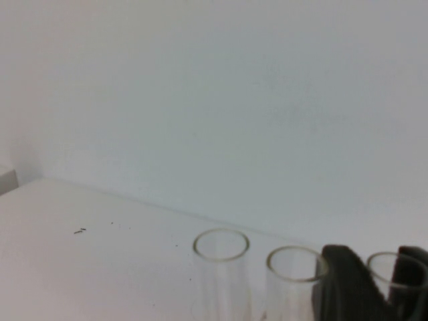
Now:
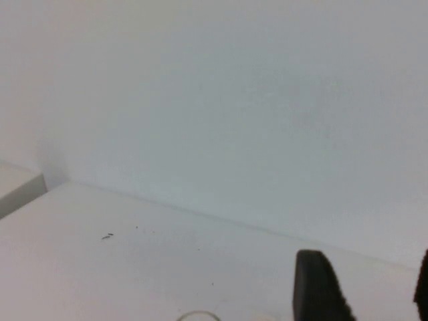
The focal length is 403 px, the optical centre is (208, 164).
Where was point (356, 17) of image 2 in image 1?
out of view
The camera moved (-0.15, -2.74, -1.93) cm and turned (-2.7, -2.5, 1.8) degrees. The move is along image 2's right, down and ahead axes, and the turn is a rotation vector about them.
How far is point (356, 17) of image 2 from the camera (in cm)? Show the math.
Same point in image 1: out of view, so can't triangulate
Depth ~ 34.9 cm
